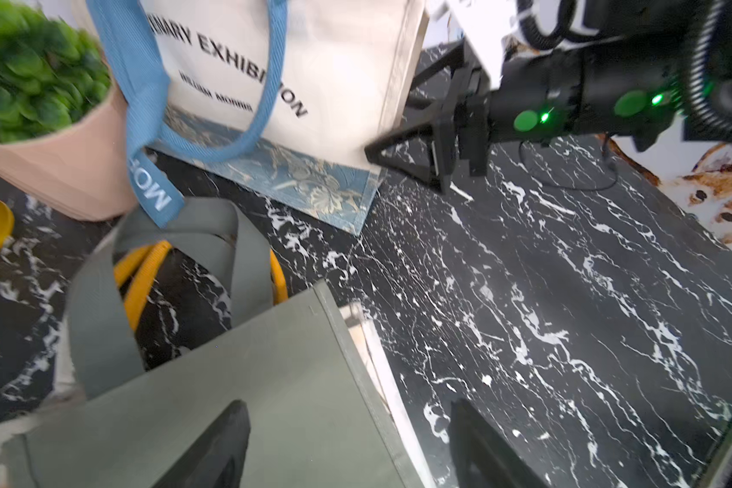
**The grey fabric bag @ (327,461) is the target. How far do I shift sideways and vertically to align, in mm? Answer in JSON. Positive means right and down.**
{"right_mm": -19, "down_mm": 148}

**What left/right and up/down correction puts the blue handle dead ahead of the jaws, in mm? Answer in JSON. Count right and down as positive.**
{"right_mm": -182, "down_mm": -124}

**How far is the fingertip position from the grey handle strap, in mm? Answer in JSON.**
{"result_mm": 229}

